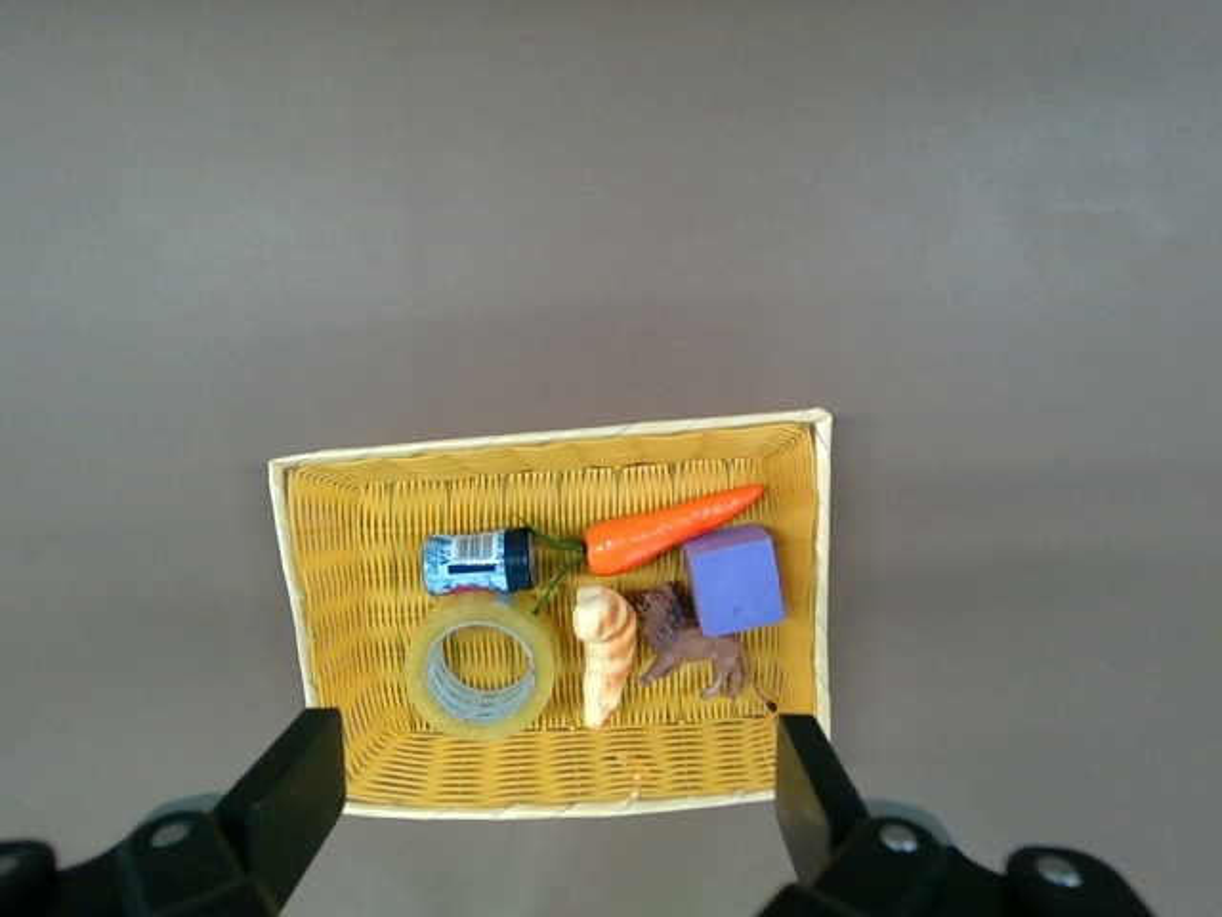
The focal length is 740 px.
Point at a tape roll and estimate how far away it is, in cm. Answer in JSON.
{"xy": [464, 711], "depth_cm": 56.2}
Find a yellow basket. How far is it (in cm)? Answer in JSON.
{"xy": [358, 511], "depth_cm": 57.2}
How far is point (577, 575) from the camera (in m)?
0.582
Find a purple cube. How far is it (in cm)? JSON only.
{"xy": [732, 562], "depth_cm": 52.3}
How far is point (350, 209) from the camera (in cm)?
53.7
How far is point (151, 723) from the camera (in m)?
0.607
